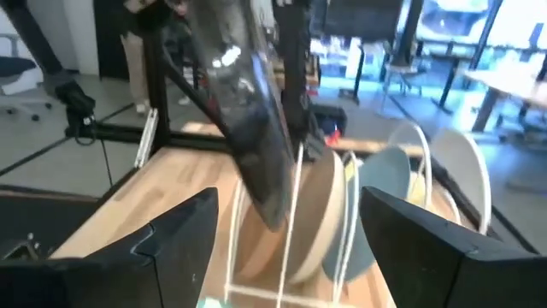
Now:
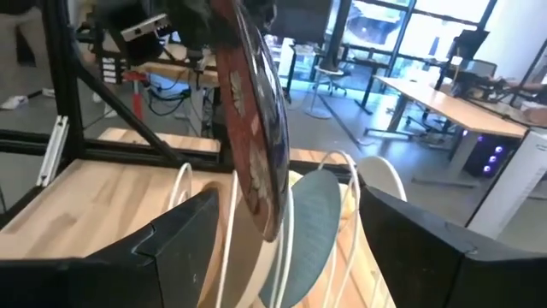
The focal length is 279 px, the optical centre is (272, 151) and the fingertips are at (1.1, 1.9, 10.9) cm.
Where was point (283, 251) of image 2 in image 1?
[347, 223]
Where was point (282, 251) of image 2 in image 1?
[347, 223]
